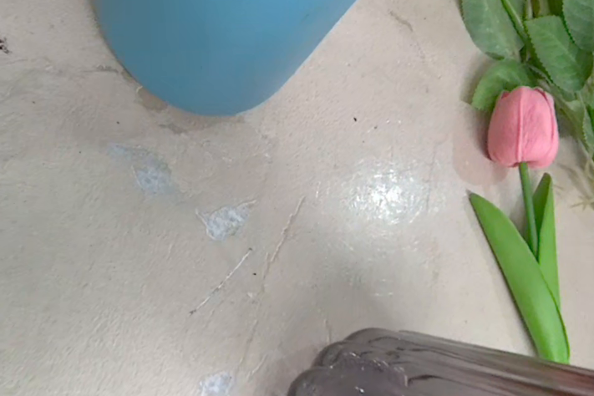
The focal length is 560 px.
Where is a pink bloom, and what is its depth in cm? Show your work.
Pixel: (522, 134)
Opposite edges: (522, 87), (522, 162)
Apparent span = 162 - 87 = 75 px
Actual span ≈ 3.9 cm
Distance from the camera = focal length · actual span / apparent span = 560 · 3.9 / 75 = 29.1 cm
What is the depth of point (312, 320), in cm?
26.4
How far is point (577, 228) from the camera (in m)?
0.350
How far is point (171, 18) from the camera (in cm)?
20.1
